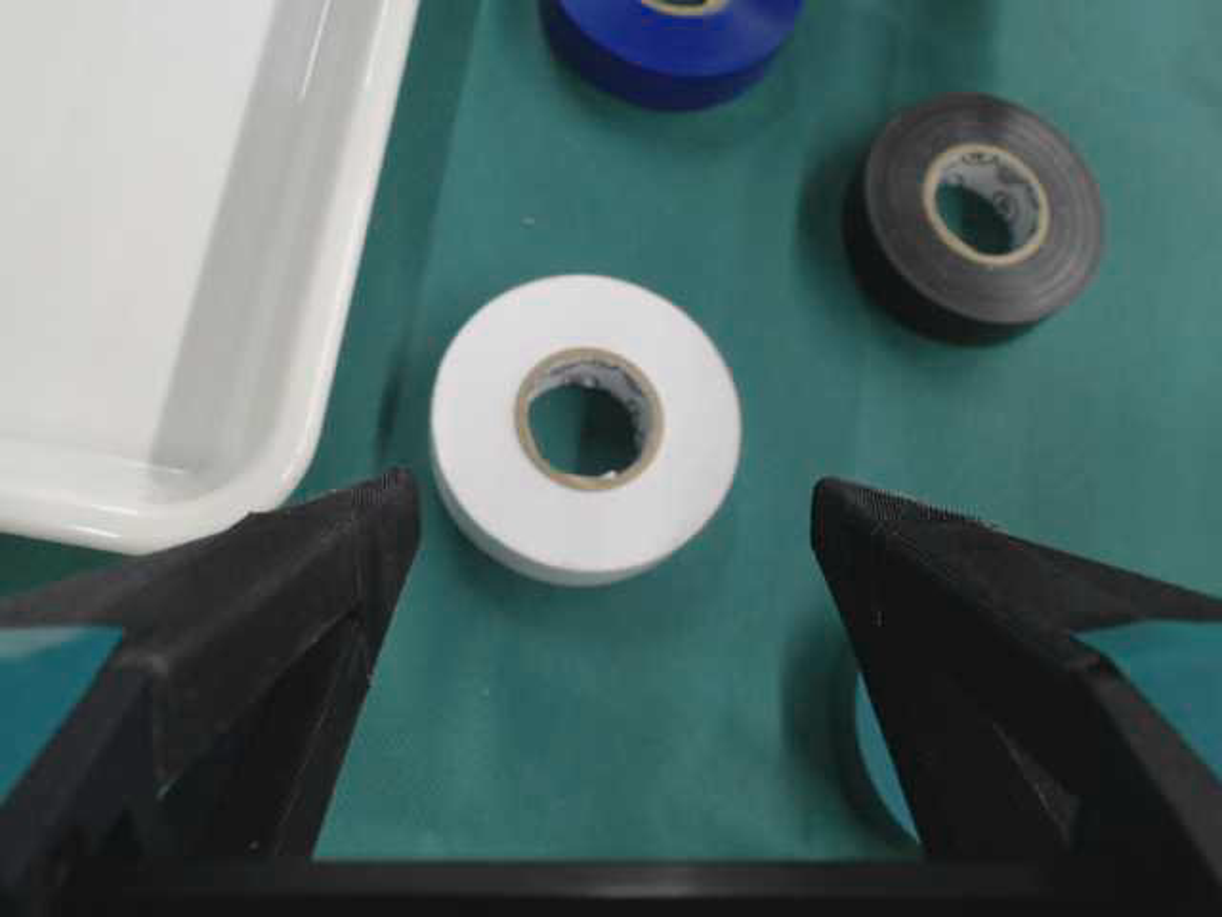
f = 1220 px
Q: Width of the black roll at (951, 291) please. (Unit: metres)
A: 0.067 metres
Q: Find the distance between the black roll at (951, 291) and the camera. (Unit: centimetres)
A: 31.8 centimetres
